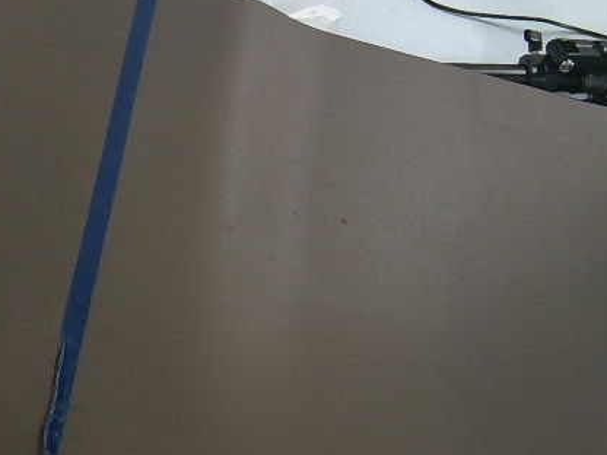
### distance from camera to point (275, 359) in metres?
0.318 meters.

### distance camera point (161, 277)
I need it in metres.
0.316 meters.

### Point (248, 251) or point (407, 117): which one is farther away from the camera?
Point (407, 117).

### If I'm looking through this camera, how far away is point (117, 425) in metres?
0.287 meters.

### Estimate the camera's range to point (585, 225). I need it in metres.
0.402 meters.

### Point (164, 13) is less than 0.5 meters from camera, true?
Yes.

